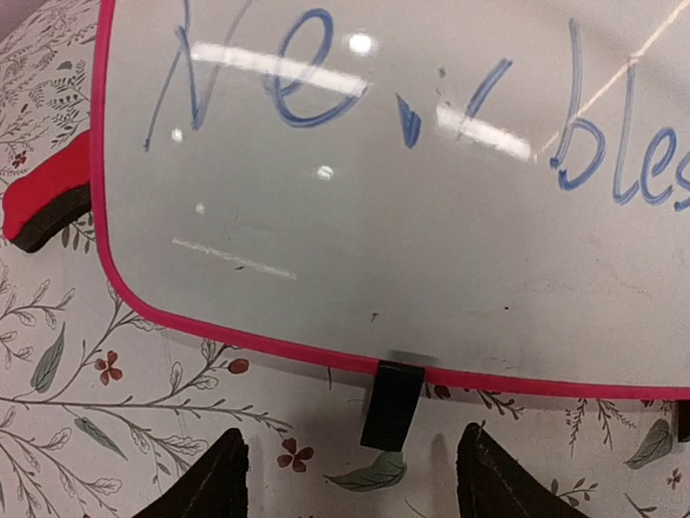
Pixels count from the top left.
### Seen from the camera, does reaching the red eraser located at (51, 196) from its left put the hand between the small black clip located at (399, 382) and the red eraser located at (51, 196)?
No.

### If the small black clip located at (399, 382) and the red eraser located at (51, 196) were packed in a box in reverse order from how the photo shows them, which side would the red eraser located at (51, 196) be on, right or left?
Right.

### Scrolling through this picture from its lower end, which of the red eraser located at (51, 196) or the small black clip located at (399, 382) do you come across first?
The small black clip.

